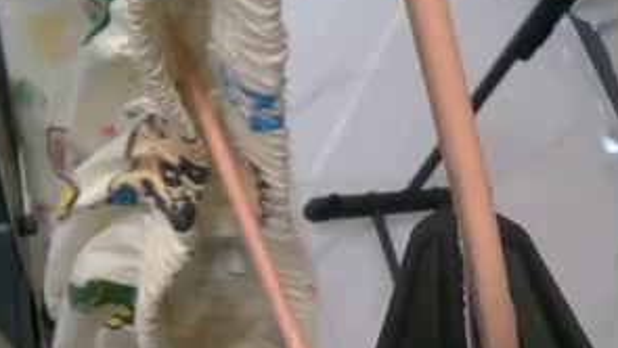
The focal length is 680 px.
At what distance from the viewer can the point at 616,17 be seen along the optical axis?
1.704 meters

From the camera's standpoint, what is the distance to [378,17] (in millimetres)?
1630

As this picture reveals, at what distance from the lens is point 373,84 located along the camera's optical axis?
151.4 centimetres

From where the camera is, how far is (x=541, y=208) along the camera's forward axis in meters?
1.450

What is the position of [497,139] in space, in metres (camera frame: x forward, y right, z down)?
(1.529, 0.435, -0.080)

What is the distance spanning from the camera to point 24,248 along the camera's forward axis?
0.312 metres

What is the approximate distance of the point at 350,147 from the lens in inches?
55.10

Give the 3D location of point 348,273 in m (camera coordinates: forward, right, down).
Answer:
(1.234, 0.075, 0.184)

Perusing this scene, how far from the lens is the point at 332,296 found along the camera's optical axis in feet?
3.937

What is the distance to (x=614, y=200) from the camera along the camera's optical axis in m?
1.518

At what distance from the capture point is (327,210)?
1.266 m
